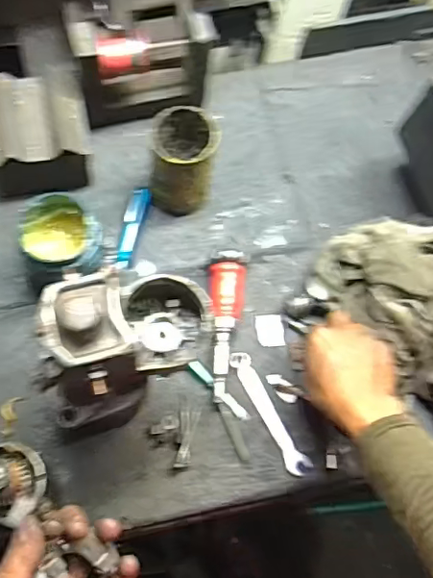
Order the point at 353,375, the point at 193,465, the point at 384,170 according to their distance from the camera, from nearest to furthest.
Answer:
the point at 353,375
the point at 193,465
the point at 384,170

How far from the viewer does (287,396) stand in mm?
656

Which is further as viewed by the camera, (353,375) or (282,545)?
(282,545)

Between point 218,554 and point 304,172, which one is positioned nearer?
point 304,172

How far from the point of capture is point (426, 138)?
703mm

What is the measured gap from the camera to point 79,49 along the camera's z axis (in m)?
0.634

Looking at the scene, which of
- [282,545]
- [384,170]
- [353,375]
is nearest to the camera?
[353,375]

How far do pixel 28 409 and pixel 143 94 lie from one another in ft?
1.449

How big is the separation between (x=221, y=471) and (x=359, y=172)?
45.6cm

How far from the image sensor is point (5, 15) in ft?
7.229

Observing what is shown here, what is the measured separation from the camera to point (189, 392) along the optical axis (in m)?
0.636

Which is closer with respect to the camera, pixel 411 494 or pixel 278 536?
pixel 411 494

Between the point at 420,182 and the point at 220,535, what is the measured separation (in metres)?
1.005

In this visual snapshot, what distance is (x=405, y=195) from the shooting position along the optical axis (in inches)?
30.41

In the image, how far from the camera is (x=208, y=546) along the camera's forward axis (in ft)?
4.415

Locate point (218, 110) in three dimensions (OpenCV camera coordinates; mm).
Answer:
(-3, -247, 803)

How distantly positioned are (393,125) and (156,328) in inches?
19.94

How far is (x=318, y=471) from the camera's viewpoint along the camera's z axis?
0.615m

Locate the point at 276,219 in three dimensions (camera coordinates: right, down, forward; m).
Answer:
(0.074, -0.087, 0.746)

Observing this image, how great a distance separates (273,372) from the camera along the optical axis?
26.20 inches

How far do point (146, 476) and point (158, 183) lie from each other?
0.366 m

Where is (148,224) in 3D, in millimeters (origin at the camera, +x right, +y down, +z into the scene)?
(-92, -81, 711)

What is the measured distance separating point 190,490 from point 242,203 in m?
0.385
